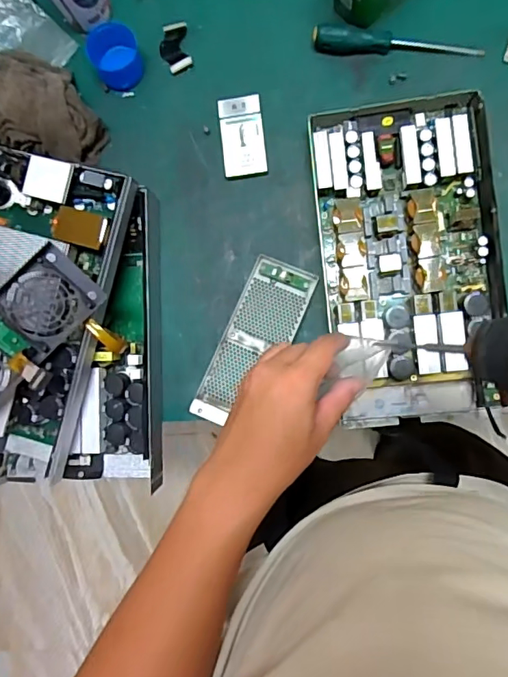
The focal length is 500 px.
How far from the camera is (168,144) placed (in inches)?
26.94

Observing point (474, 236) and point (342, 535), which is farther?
point (474, 236)

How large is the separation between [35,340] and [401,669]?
0.488 meters

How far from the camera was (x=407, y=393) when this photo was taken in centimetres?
64.8

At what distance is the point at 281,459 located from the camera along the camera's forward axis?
0.344m

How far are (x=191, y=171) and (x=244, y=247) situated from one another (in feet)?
0.416

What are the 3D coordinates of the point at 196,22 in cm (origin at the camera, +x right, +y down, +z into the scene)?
(-7.8, -42.7, 67.6)

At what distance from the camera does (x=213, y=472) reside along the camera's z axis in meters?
0.354

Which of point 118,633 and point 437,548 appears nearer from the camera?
point 437,548

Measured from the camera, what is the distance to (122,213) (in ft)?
1.983

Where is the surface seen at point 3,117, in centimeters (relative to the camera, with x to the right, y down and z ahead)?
(-33.0, -29.1, 66.0)

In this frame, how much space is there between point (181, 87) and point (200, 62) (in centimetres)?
4.1

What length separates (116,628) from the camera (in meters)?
0.340

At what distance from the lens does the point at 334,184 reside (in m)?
0.621

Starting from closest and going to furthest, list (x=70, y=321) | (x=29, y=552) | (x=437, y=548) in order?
(x=437, y=548) → (x=70, y=321) → (x=29, y=552)

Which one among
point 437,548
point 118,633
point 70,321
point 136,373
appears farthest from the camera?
point 136,373

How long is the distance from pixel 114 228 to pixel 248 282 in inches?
7.07

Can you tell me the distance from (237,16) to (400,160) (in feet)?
0.978

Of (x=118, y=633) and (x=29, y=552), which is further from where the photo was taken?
(x=29, y=552)

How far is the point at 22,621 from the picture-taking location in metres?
1.464

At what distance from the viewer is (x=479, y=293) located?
2.003 ft

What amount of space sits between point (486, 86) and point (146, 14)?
1.512 ft

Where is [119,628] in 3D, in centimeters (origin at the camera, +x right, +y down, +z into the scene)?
(-9.1, 19.6, 33.9)
